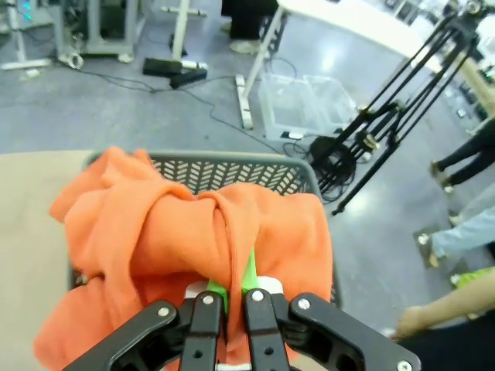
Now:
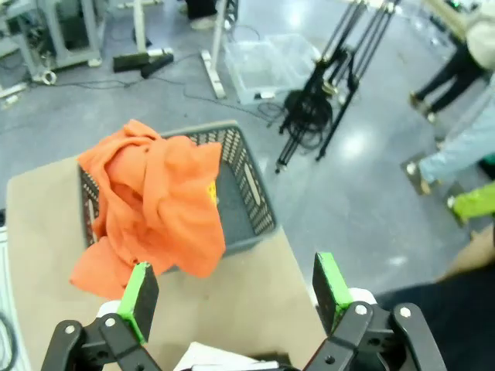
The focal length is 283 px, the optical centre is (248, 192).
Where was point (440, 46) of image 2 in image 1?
[464, 118]
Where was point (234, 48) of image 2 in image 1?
[271, 79]
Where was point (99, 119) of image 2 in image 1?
[116, 118]
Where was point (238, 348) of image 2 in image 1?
out of view
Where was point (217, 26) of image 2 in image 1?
[261, 53]
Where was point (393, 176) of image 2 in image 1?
[404, 244]
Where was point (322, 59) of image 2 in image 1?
[367, 110]
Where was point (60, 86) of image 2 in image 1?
[85, 73]
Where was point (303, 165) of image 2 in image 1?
hidden
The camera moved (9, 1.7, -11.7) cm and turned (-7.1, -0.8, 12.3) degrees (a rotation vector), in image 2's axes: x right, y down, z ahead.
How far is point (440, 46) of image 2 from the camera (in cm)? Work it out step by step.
Match in image 1: (464, 118)
Lens distortion: too large to triangulate
Depth by eye ≈ 309.9 cm
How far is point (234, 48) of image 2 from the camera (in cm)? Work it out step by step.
Match in image 1: (271, 79)
Lens distortion: too large to triangulate
Depth by eye ≈ 190.0 cm
